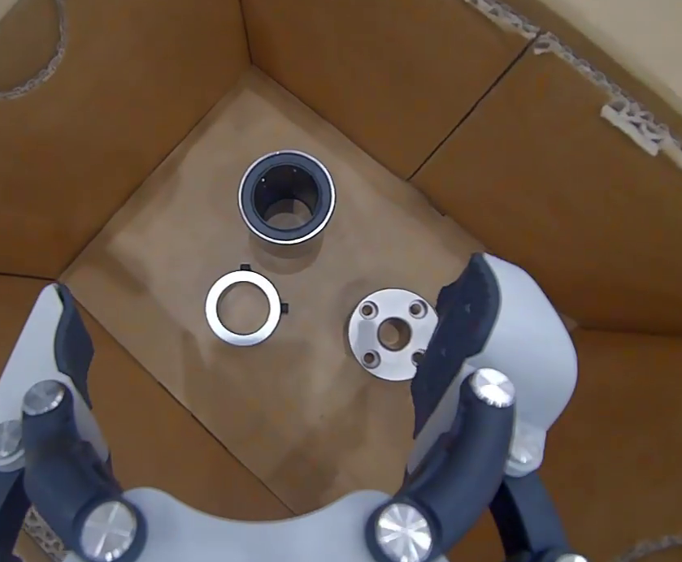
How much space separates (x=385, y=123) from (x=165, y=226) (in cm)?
16.2

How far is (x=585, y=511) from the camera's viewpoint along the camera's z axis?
0.17m

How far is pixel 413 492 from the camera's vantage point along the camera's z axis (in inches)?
2.69

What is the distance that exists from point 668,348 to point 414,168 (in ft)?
0.53

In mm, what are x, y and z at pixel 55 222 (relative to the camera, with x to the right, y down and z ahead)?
(-173, -35, 205)

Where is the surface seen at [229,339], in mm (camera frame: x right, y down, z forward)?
(-74, 38, 243)

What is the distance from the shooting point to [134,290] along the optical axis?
252 mm

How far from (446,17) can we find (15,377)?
6.91 inches

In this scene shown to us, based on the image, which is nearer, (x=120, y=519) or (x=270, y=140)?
(x=120, y=519)

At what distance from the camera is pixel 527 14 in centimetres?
12.5

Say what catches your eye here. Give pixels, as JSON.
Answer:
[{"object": "flat silver ring", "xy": [244, 308]}]

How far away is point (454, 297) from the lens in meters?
0.10

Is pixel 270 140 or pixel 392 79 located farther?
pixel 270 140

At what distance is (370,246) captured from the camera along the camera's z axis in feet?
0.89

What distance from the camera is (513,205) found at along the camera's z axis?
0.716ft

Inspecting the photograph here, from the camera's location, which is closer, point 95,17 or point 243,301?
point 95,17

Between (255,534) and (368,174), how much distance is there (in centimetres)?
24.6

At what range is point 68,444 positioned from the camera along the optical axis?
0.214 feet
